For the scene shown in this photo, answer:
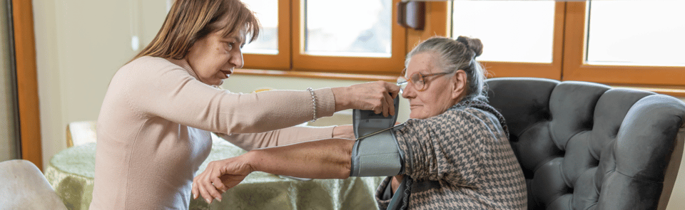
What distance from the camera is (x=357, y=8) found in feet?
9.50

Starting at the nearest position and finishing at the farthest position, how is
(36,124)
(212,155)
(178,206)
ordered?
(178,206), (212,155), (36,124)

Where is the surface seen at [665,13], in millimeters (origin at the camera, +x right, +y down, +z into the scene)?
(1478, -421, 2197)

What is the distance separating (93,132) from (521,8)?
7.69 ft

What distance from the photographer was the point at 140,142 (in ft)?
3.58

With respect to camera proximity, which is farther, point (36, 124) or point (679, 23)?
point (36, 124)

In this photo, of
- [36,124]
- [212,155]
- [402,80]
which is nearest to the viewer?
[402,80]

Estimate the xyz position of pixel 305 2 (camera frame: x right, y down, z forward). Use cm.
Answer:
(-23, -64, 301)

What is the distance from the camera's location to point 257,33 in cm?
126

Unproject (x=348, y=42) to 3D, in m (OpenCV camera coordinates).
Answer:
(0.04, -0.39, 2.97)

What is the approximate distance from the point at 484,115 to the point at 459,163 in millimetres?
186

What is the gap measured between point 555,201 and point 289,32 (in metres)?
2.00

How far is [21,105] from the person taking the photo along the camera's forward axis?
10.8 ft

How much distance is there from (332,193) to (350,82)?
1189mm

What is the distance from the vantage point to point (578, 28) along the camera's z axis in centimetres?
233

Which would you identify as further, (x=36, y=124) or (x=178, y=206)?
(x=36, y=124)

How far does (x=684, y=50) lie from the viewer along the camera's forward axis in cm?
220

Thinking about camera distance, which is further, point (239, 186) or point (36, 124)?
point (36, 124)

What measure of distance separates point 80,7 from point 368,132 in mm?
2852

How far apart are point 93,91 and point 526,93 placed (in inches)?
117

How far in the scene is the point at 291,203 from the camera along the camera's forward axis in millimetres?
1588

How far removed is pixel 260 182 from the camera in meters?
1.58

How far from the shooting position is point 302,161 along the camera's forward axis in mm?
1129
